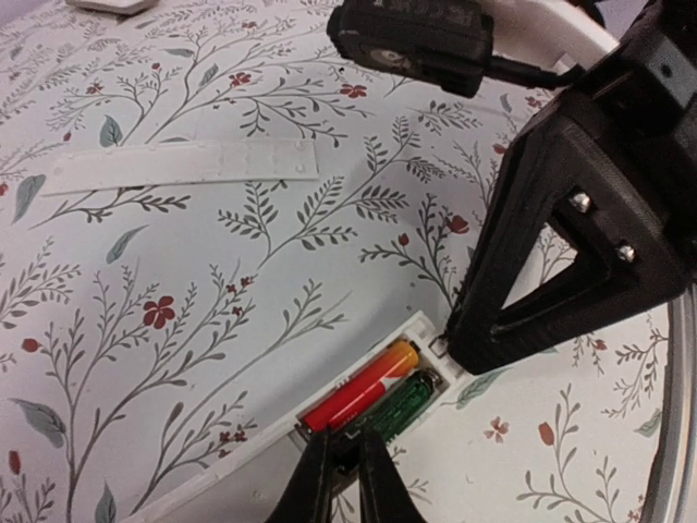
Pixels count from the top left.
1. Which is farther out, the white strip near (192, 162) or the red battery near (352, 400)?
The white strip.
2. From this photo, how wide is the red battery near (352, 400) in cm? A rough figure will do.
1 centimetre.
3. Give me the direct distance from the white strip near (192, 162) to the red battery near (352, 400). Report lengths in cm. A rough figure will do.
14 centimetres.
